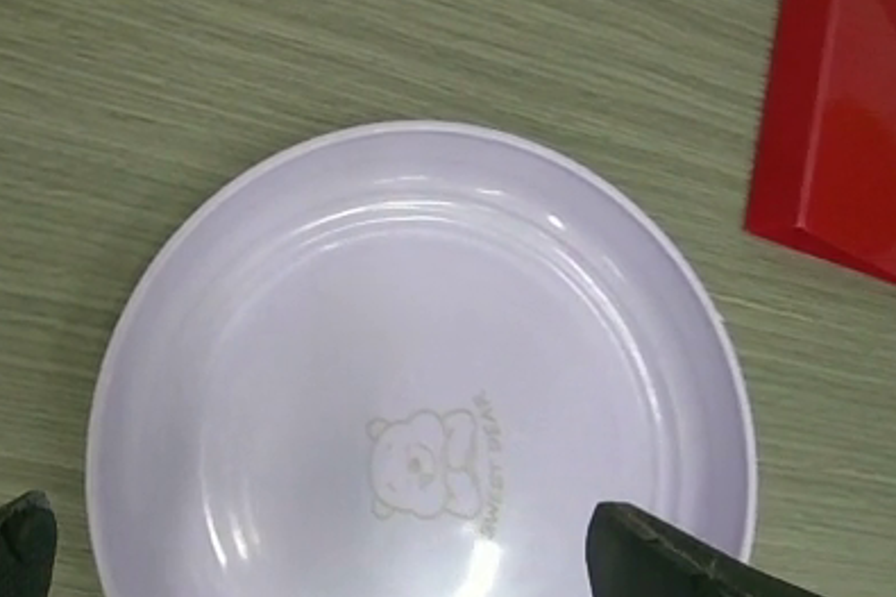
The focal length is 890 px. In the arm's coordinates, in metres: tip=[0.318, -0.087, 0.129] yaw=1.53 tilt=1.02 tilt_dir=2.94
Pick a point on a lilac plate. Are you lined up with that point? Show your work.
Lilac plate: at (416, 346)
Going straight down, the gripper lands at: (233, 519)
Error right in the image ~ 0.054 m
Error up in the image ~ 0.052 m
Image right, in the arm's axes = (cos(yaw), sin(yaw)) = (cos(1.53), sin(1.53)) = (0.041, 0.999)
Image up, in the arm's axes = (-sin(yaw), cos(yaw)) = (-0.999, 0.041)
Move = error right * image right + error up * image up = 0.054 * (0.041, 0.999) + 0.052 * (-0.999, 0.041) = (-0.050, 0.056) m
Goal = tip + move = (0.318, -0.087) + (-0.050, 0.056) = (0.268, -0.031) m
Length of the move = sqrt((-0.050)**2 + 0.056**2) = 0.075 m
Lined up (within 0.02 m)? 0.075 >= 0.02, so no
